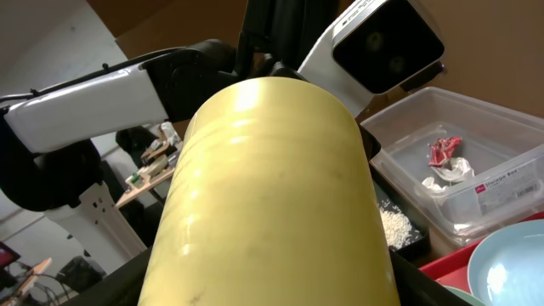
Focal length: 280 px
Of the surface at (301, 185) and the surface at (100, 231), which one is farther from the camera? surface at (100, 231)
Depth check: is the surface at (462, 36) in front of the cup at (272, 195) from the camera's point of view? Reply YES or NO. NO.
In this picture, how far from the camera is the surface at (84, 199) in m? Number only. 0.345
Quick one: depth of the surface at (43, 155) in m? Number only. 0.307
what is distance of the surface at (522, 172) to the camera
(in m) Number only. 0.359
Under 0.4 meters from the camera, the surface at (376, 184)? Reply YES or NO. NO.
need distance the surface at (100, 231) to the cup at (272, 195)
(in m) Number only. 0.383
